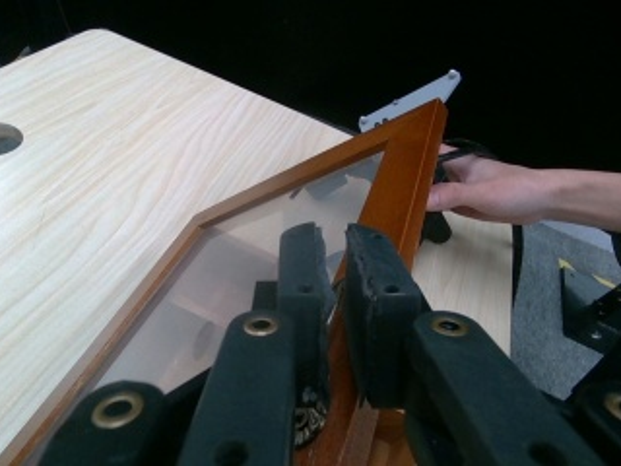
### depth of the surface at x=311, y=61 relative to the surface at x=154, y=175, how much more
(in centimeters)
37.5 centimeters.

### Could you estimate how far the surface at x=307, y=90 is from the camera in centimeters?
81.7 centimeters.

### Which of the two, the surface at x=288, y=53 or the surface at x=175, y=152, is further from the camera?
The surface at x=288, y=53.

